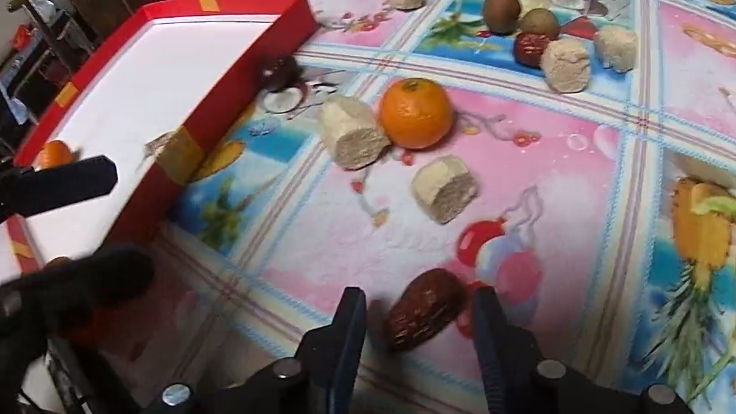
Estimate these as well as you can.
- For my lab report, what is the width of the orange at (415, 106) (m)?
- About 0.030 metres across.
